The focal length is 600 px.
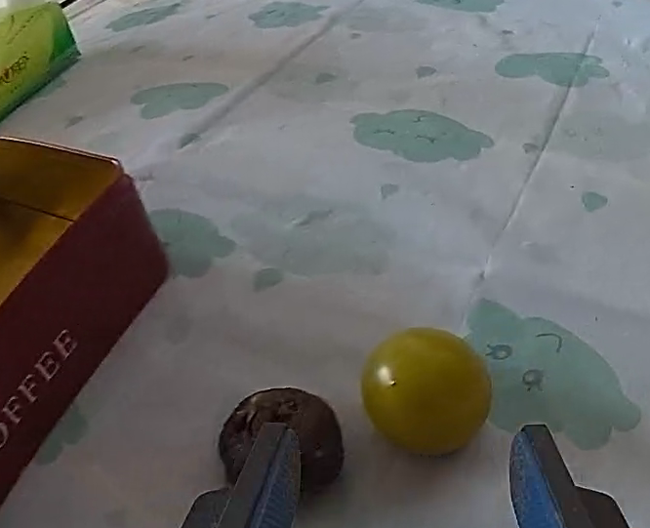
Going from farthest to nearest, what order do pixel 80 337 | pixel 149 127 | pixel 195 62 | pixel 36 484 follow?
pixel 195 62, pixel 149 127, pixel 80 337, pixel 36 484

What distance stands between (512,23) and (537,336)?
0.844 ft

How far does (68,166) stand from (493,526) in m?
0.211

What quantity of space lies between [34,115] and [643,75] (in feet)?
1.306

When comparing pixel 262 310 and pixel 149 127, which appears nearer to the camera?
pixel 262 310

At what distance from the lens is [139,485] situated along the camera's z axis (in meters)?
0.178

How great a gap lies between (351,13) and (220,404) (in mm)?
313

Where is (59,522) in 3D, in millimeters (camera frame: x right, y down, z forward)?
(-90, 83, 171)

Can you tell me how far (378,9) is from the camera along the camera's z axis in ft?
1.327

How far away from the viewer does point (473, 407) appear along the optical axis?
15.3cm

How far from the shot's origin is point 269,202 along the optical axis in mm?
264

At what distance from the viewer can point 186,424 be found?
0.628 feet

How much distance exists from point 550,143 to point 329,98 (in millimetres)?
123

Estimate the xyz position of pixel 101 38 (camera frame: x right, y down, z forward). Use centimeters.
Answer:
(-19.6, -19.2, 46.7)

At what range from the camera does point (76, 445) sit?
0.628 feet

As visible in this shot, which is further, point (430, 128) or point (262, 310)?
point (430, 128)

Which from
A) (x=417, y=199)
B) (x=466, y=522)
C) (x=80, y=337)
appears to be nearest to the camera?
(x=466, y=522)

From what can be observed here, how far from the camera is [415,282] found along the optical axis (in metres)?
0.218

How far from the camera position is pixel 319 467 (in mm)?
157

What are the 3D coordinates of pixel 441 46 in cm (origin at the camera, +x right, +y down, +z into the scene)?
(6.9, -13.5, 35.0)

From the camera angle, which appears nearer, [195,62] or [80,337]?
[80,337]

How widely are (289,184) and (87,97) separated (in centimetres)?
20.6

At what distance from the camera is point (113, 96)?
37.8 cm
